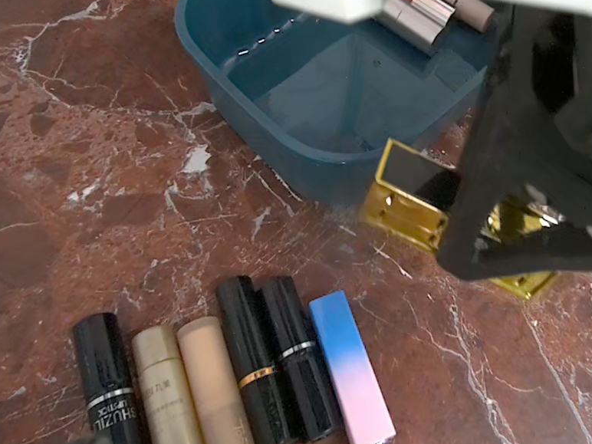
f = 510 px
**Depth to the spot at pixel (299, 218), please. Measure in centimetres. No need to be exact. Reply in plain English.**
Seen from the camera, the spot at pixel (299, 218) lies at a depth of 31 centimetres.

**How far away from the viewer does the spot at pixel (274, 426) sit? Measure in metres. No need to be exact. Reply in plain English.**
The distance between the lens and the spot at pixel (274, 426) is 0.25 metres.

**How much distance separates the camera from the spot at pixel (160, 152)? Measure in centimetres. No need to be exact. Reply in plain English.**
The spot at pixel (160, 152) lies at roughly 33 centimetres from the camera.

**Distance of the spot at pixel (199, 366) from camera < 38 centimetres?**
Yes.

